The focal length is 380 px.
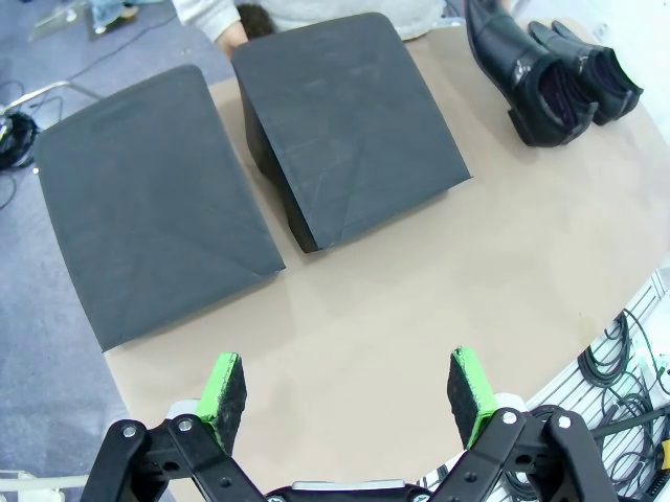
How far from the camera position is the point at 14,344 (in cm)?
109.6

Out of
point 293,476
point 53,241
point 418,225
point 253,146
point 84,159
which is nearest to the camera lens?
point 84,159

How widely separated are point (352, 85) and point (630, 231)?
0.562 meters

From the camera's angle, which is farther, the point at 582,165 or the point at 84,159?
the point at 582,165

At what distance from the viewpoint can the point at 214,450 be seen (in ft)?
0.270

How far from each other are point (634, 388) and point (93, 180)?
1.040 m

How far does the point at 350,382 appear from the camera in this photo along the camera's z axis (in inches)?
16.36

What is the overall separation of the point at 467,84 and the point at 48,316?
5.093 feet

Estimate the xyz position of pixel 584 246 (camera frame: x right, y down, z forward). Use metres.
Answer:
(0.401, -0.010, 0.514)

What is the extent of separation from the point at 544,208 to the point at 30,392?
1723 millimetres

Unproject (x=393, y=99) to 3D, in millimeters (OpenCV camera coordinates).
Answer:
(69, -181, 421)

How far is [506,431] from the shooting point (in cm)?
8.4

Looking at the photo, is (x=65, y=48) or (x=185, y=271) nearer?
(x=185, y=271)

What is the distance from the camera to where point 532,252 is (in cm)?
49.6

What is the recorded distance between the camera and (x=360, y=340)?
0.430m

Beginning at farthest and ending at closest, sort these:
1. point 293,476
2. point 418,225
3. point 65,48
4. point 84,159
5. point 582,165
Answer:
point 65,48
point 582,165
point 418,225
point 293,476
point 84,159

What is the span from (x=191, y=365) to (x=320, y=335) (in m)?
0.154

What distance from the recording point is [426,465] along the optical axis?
1.305 ft

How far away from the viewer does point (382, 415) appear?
1.343ft

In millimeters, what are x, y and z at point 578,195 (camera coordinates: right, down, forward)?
(411, -97, 541)

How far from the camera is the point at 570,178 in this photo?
1.795 feet

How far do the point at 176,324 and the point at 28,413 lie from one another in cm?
132.2
